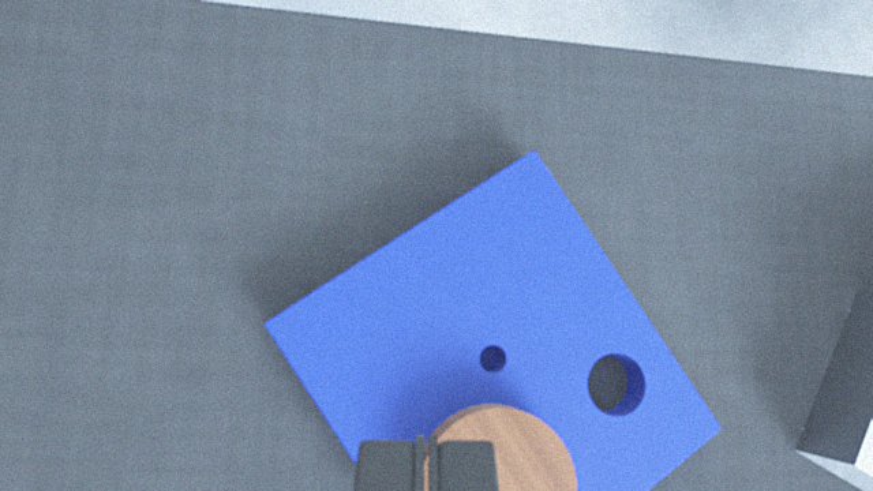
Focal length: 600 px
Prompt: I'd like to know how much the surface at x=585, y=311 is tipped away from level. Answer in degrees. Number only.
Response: 0

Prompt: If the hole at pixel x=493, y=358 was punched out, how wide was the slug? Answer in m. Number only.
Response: 0.009

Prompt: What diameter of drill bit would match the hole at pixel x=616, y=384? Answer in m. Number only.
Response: 0.022

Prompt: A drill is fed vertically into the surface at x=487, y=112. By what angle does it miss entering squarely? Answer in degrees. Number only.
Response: 0

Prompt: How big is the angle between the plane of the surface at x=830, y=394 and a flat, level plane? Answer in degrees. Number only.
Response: 90

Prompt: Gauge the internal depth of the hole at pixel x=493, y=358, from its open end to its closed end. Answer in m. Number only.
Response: 0.012

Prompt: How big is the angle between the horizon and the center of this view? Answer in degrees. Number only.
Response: 78

